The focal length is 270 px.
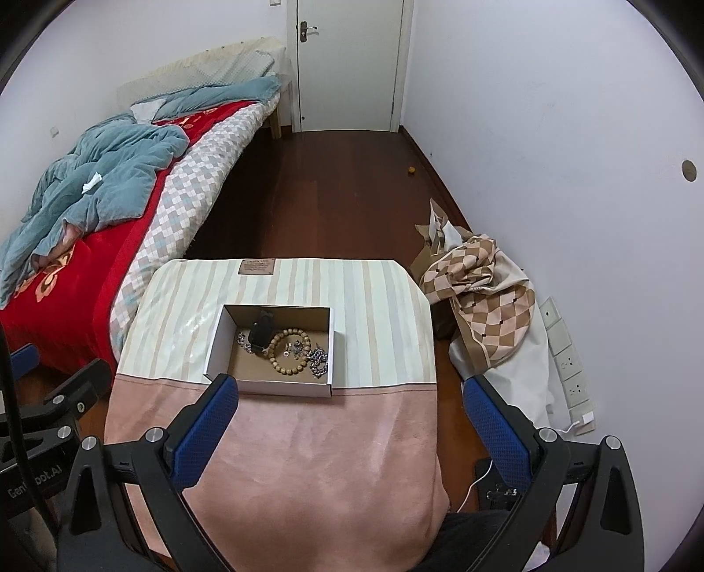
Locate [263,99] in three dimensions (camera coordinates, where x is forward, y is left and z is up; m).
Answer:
(1.279, 0.531, 1.230)

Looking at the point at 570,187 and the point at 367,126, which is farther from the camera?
the point at 367,126

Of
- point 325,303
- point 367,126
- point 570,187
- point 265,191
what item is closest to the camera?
point 325,303

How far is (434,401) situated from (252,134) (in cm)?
137.7

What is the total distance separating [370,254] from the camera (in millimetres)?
1201

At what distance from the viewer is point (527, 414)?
1.874ft

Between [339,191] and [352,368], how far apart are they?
1.284 meters

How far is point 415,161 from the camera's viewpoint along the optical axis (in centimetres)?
176.1

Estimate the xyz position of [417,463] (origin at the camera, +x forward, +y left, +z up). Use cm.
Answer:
(33.6, -9.9, -24.1)

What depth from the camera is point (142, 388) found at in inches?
14.36

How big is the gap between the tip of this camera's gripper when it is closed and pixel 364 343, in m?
0.321

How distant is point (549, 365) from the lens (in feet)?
2.213

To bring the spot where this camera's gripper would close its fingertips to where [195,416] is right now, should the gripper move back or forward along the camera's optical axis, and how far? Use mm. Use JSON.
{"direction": "back", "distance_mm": 53}

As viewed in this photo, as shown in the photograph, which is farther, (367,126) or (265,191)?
(367,126)

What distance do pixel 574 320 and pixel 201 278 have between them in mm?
971

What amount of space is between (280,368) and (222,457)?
17.2 cm

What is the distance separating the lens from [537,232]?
729mm

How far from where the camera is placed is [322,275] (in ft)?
1.721

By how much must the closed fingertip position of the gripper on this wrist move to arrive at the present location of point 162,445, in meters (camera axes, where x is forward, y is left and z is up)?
(-0.069, 0.059, -0.009)

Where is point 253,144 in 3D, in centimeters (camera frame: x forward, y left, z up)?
(188.3, 79.6, 128.0)

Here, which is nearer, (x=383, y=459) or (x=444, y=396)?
(x=383, y=459)

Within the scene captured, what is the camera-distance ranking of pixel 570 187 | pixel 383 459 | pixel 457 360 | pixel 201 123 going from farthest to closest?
1. pixel 201 123
2. pixel 457 360
3. pixel 570 187
4. pixel 383 459

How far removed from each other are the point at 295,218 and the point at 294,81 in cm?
135.7

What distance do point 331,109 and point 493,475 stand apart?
2.566m

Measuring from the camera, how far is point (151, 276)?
512mm

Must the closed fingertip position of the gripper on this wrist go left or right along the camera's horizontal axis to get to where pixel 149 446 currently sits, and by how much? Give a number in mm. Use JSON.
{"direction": "left", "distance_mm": 62}

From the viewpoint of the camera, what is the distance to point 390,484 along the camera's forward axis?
0.318 meters
